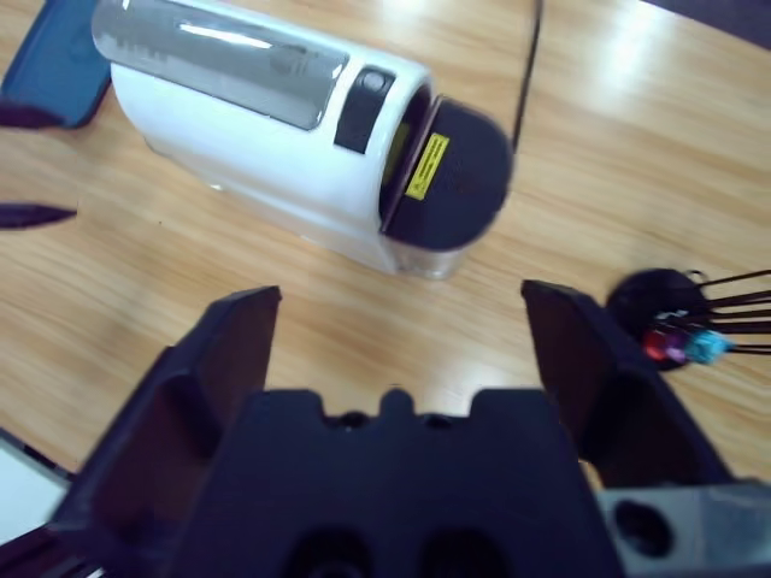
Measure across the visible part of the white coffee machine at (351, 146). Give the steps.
True size: about 27.7 cm
Opposite edges: (93, 33), (497, 210)
Size in pixels = sqrt((497 - 93)^2 + (210 - 33)^2) = 441 px
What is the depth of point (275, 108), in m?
0.203
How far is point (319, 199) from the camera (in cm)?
23.5
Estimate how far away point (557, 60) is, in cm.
41.1
